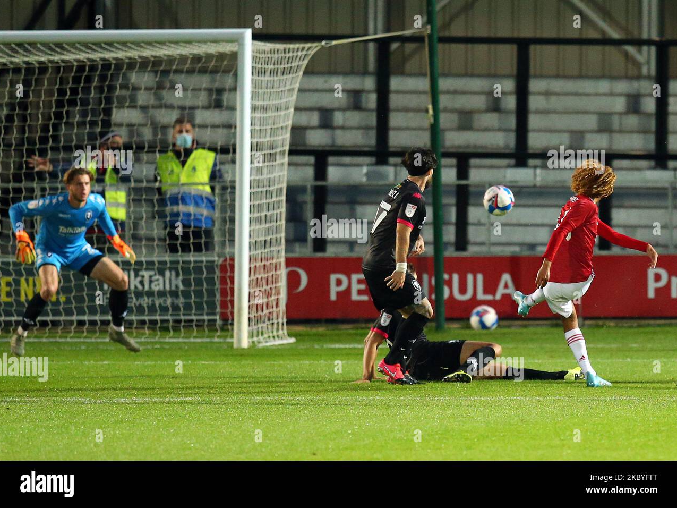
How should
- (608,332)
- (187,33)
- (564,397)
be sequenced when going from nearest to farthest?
(564,397) < (187,33) < (608,332)

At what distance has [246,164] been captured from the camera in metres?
20.7

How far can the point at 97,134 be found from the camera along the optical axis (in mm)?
30313

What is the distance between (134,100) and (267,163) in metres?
11.5

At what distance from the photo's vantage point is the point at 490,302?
26562 millimetres

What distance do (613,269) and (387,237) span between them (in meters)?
12.2

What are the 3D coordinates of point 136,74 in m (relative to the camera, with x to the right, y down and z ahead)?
(-3.43, -3.04, 35.47)

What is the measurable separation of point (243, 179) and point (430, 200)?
12344 millimetres

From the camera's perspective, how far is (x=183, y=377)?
1638 cm

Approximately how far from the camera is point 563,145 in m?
37.8

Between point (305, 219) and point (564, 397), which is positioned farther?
point (305, 219)

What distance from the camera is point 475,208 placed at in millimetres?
34250

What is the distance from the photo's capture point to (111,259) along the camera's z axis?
25.9 m

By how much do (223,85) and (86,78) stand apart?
306 centimetres

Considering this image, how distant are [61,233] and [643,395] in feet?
26.5

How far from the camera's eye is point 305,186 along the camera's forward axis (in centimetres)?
3306

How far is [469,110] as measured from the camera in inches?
1515

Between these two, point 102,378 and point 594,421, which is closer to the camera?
point 594,421

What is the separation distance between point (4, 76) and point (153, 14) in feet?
23.6

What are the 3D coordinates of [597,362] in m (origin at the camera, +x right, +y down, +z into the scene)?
(2.27, 0.95, 18.34)

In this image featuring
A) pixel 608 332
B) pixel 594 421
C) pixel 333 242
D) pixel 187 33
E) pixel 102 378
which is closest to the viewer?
pixel 594 421

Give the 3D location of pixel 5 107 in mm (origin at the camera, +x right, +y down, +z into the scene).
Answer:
(-4538, -1998, 28438)

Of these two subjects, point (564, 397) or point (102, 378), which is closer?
point (564, 397)
